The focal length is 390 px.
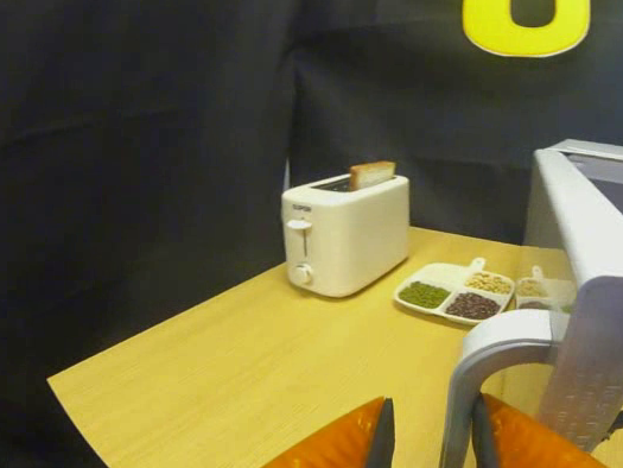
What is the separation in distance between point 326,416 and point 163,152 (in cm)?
67.8

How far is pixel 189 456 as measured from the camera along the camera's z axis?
0.946ft

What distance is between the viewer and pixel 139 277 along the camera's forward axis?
0.787 m

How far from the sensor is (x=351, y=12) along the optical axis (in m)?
0.831

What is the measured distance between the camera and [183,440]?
310mm

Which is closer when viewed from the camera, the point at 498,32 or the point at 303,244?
the point at 303,244

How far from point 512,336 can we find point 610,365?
38 mm

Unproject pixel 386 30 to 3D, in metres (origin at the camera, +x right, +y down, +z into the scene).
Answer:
(0.135, -0.550, 0.791)

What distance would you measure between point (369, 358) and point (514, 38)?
2.397ft

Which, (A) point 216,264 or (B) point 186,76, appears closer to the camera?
(B) point 186,76

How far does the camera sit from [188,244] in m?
0.866

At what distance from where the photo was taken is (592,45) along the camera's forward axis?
0.515 metres

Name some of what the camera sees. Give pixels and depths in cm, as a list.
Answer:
- microwave door [609, 304]: 7.9 cm
- door handle [463, 399]: 12.4 cm
- toaster [344, 231]: 51.4 cm
- desk [235, 375]: 40.6 cm
- divided tray [455, 290]: 51.7 cm

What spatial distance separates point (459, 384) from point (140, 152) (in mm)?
783

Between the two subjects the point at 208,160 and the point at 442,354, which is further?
the point at 208,160

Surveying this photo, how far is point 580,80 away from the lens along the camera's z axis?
55.5cm

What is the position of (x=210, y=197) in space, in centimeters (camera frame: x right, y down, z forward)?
(-23.9, -9.5, 88.5)

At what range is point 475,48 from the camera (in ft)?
2.223
